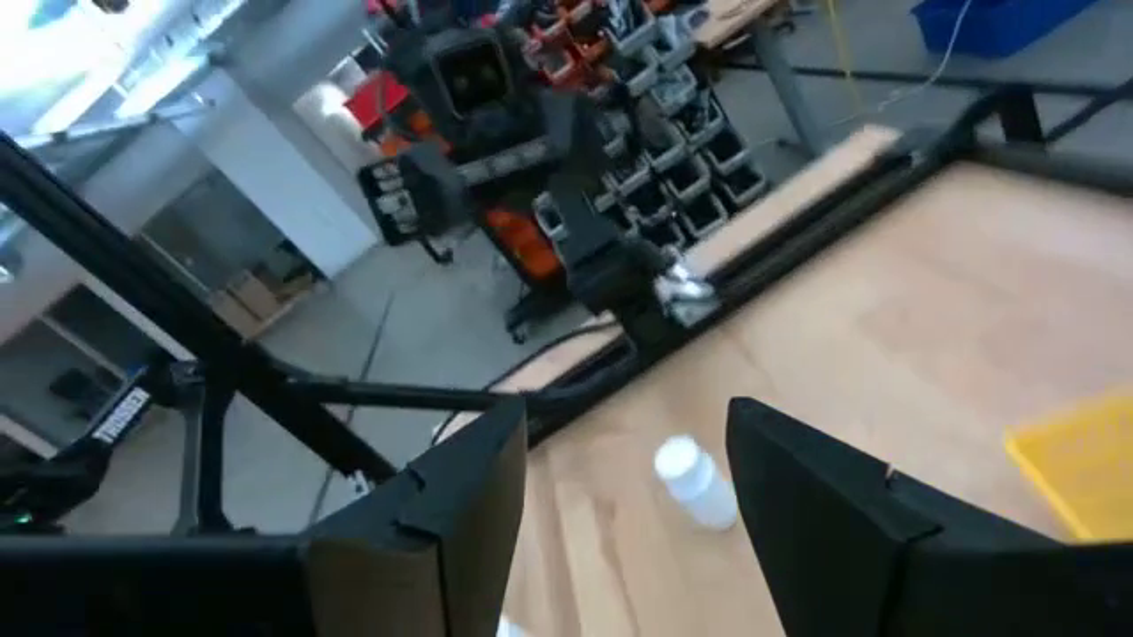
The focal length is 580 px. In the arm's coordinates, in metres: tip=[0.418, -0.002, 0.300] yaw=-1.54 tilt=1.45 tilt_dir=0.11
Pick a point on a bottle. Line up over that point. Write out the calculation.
Bottle: pixel (685, 469)
Spot straight below the gripper: below the picture
Offset right in the picture: about -0.071 m
Offset up in the picture: about 0.227 m
Picture right, in the arm's axes = (cos(yaw), sin(yaw)) = (cos(-1.54), sin(-1.54)) = (0.031, -1.000)
Picture up, in the arm's axes = (-sin(yaw), cos(yaw)) = (1.000, 0.031)
Move = offset right * picture right + offset up * picture up = -0.071 * (0.031, -1.000) + 0.227 * (1.000, 0.031) = (0.225, 0.078) m
Goal = tip + move = (0.418, -0.002) + (0.225, 0.078) = (0.643, 0.076) m
Distance to move = sqrt(0.225^2 + 0.078^2) = 0.238 m
Lined up to begin with (within 0.02 m)? 0.238 >= 0.02, so no
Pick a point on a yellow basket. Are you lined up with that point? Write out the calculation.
Yellow basket: pixel (1071, 452)
Spot straight below the gripper: below the picture
Offset right in the picture: about 0.128 m
Offset up in the picture: about 0.142 m
Picture right, in the arm's axes = (cos(yaw), sin(yaw)) = (cos(-1.54), sin(-1.54)) = (0.031, -1.000)
Picture up, in the arm's axes = (-sin(yaw), cos(yaw)) = (1.000, 0.031)
Move = offset right * picture right + offset up * picture up = 0.128 * (0.031, -1.000) + 0.142 * (1.000, 0.031) = (0.146, -0.124) m
Goal = tip + move = (0.418, -0.002) + (0.146, -0.124) = (0.564, -0.126) m
Distance to move = sqrt(0.146^2 + (-0.124)^2) = 0.192 m
Lined up (within 0.02 m)? 0.192 >= 0.02, so no
